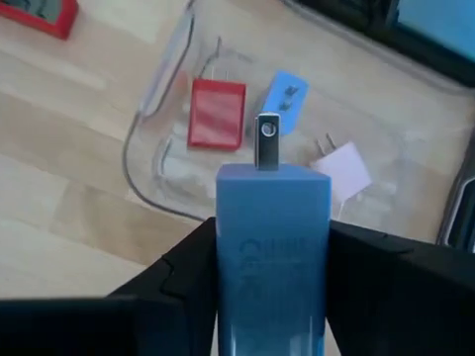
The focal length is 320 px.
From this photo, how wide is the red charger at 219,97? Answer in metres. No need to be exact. Around 0.04 metres across.
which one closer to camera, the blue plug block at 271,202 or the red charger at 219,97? The blue plug block sits closer.
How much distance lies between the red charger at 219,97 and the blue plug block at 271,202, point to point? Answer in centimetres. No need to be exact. The distance is about 20 centimetres.
